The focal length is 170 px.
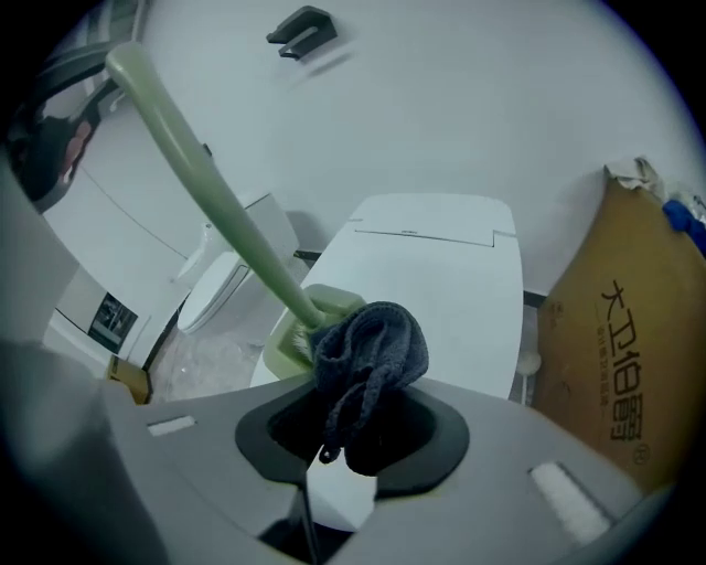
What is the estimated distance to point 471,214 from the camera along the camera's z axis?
0.302 metres

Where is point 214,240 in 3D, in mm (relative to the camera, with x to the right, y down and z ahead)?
(-1240, -428, 1206)

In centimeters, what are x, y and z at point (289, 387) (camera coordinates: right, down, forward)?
(-3.2, 5.0, 7.3)

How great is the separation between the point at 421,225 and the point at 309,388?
360 mm

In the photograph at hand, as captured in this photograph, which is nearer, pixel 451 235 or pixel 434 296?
pixel 434 296

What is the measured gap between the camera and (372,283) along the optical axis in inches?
11.35

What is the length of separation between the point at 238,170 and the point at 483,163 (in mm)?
1275

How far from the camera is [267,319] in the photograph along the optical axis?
0.859 m

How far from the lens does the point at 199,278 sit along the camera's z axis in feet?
3.909

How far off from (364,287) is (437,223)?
213mm

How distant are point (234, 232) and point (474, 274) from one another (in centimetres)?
29.7

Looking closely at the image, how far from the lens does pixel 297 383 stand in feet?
0.255

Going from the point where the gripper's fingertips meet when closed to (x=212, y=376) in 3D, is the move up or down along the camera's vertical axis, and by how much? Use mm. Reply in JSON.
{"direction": "down", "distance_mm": 564}

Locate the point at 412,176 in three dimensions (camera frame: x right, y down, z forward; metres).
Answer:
(0.192, -0.366, 0.468)

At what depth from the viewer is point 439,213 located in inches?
13.23

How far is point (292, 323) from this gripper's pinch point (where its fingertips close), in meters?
0.067

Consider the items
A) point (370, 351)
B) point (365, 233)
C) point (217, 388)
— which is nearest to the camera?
point (370, 351)

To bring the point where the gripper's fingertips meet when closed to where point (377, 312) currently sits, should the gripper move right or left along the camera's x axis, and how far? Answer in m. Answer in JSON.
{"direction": "right", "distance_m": 0.021}

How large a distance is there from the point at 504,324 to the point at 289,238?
84.3 centimetres

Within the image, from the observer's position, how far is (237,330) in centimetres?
73.7

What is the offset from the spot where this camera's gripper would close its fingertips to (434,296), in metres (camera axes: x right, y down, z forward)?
(0.128, -0.040, 0.128)

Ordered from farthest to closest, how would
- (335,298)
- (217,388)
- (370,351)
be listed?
(217,388) > (335,298) > (370,351)

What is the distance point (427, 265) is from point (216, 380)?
4.429 feet

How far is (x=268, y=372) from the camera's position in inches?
9.82

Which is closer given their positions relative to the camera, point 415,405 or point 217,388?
point 415,405

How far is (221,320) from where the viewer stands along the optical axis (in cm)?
61.1

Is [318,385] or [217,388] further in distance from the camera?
[217,388]
